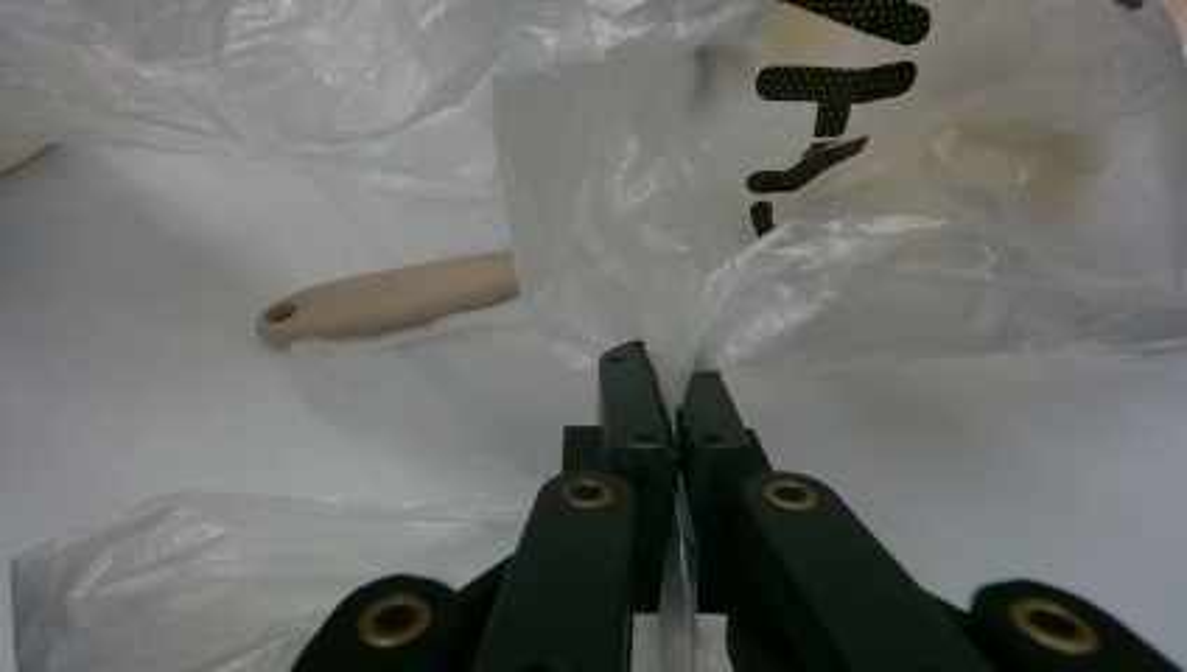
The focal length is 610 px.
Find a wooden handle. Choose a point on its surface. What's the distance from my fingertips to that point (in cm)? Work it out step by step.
Where the fingertips would meet: at (640, 382), depth ≈ 11.2 cm
Wooden handle: at (382, 301), depth ≈ 21.7 cm
Forward = object depth − fingertip depth = 21.7 − 11.2 = 10.5 cm
Right of the fingertips ≈ -8.4 cm
Down from the fingertips ≈ -2.2 cm
Total distance = √(forward² + right² + down²) = √(10.5² + (-8.4)² + (-2.2)²) = 13.6 cm
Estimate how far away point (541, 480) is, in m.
0.199
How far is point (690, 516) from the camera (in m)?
0.080
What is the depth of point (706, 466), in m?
0.078
